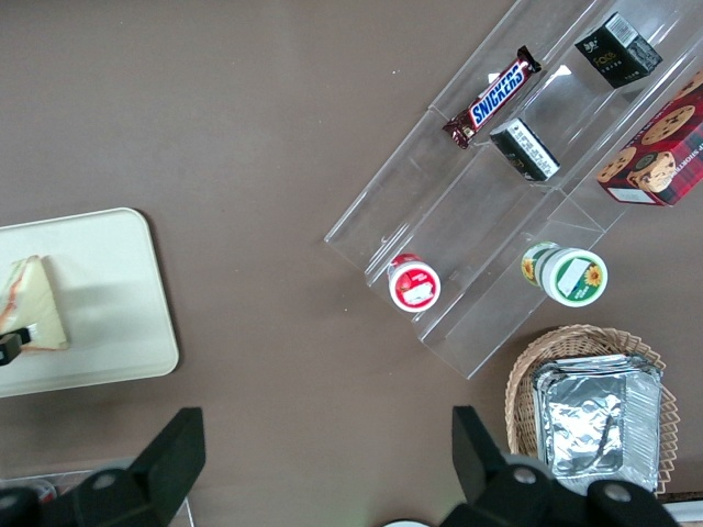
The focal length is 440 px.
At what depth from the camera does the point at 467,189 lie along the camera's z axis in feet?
1.97

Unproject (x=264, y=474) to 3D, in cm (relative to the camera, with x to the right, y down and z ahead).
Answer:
(-14.8, 33.9, 69.0)

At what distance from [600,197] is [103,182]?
668 mm

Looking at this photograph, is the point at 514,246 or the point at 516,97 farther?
the point at 514,246

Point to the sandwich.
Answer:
(35, 302)

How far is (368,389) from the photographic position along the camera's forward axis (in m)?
0.66

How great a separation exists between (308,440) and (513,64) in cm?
59.0

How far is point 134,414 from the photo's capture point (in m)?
0.68

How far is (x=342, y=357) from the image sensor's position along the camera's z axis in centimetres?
65.0

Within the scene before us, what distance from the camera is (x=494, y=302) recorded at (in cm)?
61.5

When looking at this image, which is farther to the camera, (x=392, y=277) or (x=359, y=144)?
(x=359, y=144)

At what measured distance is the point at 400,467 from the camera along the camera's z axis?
684mm

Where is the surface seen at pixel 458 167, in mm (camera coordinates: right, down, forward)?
(137, -127, 595)

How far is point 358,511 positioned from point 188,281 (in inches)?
17.68

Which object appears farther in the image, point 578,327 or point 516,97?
point 578,327

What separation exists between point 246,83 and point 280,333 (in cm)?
35.0

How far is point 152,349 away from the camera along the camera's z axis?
653mm

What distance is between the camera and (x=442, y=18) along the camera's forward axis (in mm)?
560

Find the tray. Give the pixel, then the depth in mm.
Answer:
(122, 309), 643 mm
